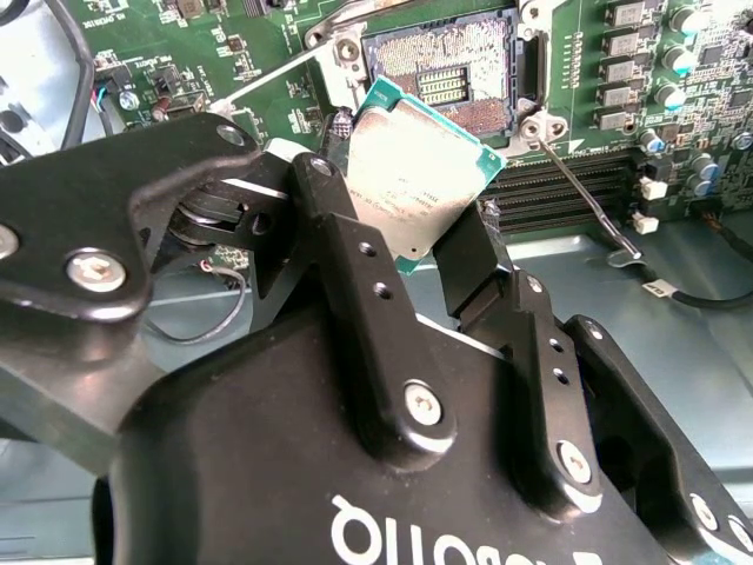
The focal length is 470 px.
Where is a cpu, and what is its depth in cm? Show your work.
Position in the image: (414, 177)
Endpoints: (353, 125), (456, 218)
Apparent size = √((456 - 353)² + (218 - 125)²) = 139 px
Physical size ≈ 4.4 cm
Distance = focal length · physical size / apparent size = 470 · 4.4 / 139 = 14.9 cm
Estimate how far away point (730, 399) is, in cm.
17.4
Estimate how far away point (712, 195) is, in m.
0.225
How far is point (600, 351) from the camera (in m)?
0.117
